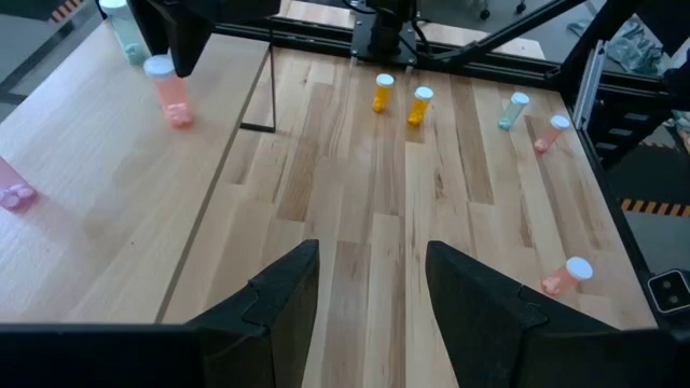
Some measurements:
forward distance from the jaw tips along the approach axis to the pink bottle @ (180, 114):
24.1cm
side offset from the gripper to the white cap @ (578, 267):
right 25.1cm
the white cap @ (578, 267) vertical misalignment, end effector frame:
down 15.4cm
